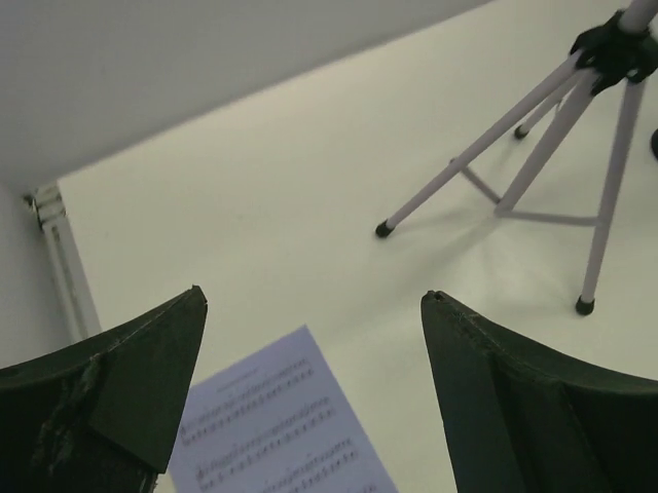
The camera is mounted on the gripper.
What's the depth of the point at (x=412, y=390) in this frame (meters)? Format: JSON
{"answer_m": 0.477}
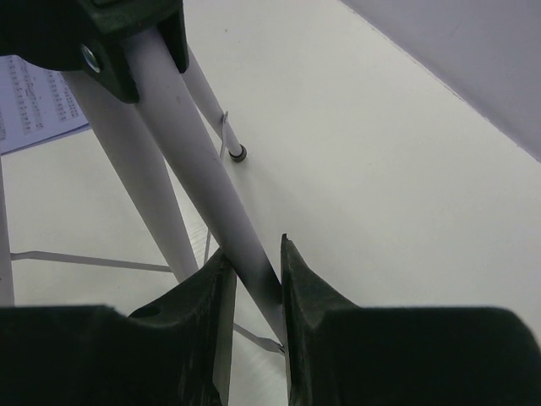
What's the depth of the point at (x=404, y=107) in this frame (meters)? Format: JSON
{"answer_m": 0.447}
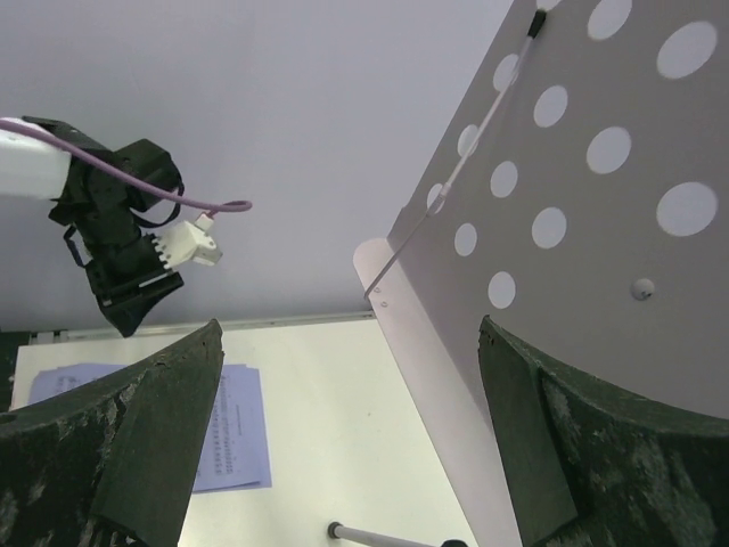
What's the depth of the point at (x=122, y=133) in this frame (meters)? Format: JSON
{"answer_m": 0.589}
